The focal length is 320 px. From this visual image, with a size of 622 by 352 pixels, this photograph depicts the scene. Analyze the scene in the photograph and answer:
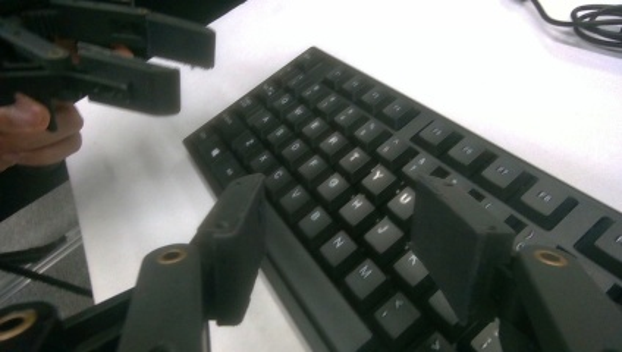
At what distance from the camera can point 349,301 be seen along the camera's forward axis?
13.8 cm

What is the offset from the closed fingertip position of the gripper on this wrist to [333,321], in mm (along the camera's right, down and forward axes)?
(1, 54, 19)

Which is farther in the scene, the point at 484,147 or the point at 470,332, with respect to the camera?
the point at 484,147

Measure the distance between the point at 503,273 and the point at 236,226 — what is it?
0.191 ft

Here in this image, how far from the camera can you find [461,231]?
0.075 metres

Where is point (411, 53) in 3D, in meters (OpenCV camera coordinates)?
(0.079, -0.096, 0.248)

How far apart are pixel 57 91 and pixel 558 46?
0.944 feet

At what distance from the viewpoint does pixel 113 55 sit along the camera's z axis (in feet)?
0.458

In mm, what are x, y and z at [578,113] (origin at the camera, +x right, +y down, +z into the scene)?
(150, -35, 177)

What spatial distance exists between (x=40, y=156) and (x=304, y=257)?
18.8cm

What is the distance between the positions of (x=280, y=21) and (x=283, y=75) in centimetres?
13.3

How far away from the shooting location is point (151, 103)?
5.79 inches

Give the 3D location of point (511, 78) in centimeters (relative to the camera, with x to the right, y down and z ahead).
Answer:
(13.0, -6.3, 20.6)

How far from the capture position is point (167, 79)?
0.144 m

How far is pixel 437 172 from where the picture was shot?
156 mm

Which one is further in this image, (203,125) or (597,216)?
(203,125)

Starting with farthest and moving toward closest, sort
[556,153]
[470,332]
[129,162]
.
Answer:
[129,162] > [556,153] > [470,332]

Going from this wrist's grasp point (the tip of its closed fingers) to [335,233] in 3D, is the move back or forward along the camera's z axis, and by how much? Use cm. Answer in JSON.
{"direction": "forward", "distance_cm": 4.2}

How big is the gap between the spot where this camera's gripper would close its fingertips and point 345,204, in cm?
5.3

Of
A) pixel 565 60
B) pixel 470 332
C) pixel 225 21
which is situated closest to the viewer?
pixel 470 332

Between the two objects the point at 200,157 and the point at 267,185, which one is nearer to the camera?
the point at 267,185

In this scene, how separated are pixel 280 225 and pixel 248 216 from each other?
9.2 cm

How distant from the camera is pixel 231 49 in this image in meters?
0.330

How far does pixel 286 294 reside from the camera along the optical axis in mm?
148

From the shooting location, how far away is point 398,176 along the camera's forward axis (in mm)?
164

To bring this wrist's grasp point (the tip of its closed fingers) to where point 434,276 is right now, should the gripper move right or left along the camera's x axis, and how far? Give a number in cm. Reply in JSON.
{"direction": "right", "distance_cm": 2.6}

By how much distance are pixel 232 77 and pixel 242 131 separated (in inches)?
4.14
